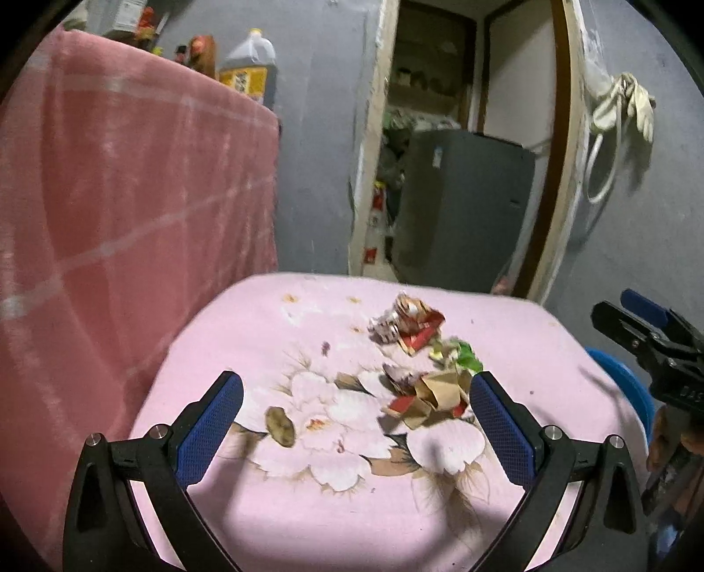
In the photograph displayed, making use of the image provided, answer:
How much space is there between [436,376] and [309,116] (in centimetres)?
64.5

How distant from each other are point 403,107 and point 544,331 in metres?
1.91

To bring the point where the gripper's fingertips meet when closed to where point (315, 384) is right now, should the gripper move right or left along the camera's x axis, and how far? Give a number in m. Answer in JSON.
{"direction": "left", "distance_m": 0.026}

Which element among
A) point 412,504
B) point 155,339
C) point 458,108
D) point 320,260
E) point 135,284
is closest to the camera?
point 412,504

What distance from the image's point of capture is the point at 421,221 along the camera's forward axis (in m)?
1.23

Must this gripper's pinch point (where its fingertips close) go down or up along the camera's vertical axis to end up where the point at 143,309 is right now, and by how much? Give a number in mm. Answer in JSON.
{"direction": "up", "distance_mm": 25}

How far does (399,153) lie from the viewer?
56.90 inches

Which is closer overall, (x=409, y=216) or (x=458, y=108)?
(x=409, y=216)

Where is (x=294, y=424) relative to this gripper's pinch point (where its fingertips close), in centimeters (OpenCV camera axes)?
(-3.6, 4.3, 1.8)

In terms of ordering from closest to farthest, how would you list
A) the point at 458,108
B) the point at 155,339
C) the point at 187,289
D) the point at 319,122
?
the point at 155,339, the point at 187,289, the point at 319,122, the point at 458,108

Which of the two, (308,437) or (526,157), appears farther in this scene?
(526,157)

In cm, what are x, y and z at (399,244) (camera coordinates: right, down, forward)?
(26.6, -30.3, 152.6)

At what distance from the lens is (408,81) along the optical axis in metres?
1.46

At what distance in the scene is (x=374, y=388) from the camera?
191 mm

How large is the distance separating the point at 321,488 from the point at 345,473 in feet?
0.05

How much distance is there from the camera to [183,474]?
5.3 cm

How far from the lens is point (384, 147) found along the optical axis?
1.47 m

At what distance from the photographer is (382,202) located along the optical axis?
157.6cm

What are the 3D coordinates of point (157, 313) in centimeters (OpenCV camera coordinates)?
(-17.3, 1.5, 19.2)

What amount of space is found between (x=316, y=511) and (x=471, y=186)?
1.19 m

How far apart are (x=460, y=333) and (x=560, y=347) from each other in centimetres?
13.9

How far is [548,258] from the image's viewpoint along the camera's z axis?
80.1cm

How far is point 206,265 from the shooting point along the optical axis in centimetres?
28.8

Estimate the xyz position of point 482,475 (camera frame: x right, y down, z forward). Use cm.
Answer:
(7.5, 10.4, 11.8)

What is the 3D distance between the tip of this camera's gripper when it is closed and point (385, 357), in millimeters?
102

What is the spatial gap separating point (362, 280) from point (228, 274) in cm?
19.8
